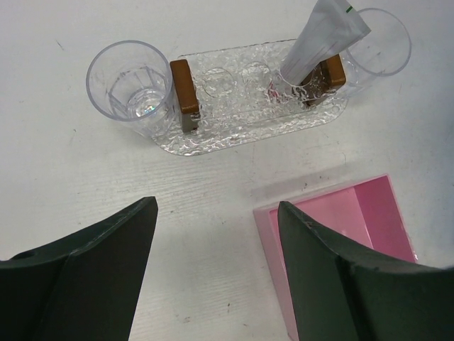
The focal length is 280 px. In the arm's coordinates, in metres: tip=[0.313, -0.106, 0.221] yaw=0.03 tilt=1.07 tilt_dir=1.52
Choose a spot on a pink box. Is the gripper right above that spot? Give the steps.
Pink box: pixel (362, 211)
Going straight down, the gripper lands at: (200, 215)
Offset right in the picture ≈ 0.216 m
Offset up in the picture ≈ 0.008 m
Picture right, in the arm's axes = (cos(yaw), sin(yaw)) = (cos(0.03), sin(0.03)) = (1.000, 0.030)
Picture up, in the arm's axes = (-sin(yaw), cos(yaw)) = (-0.030, 1.000)
Move = offset right × picture right + offset up × picture up = 0.216 × (1.000, 0.030) + 0.008 × (-0.030, 1.000) = (0.216, 0.014) m
New position = tip + move = (0.313, -0.106) + (0.216, 0.014) = (0.529, -0.092) m
Distance to move = √(0.216² + 0.014²) = 0.216 m
Lined up (within 0.02 m)? 0.216 ≥ 0.02, so no
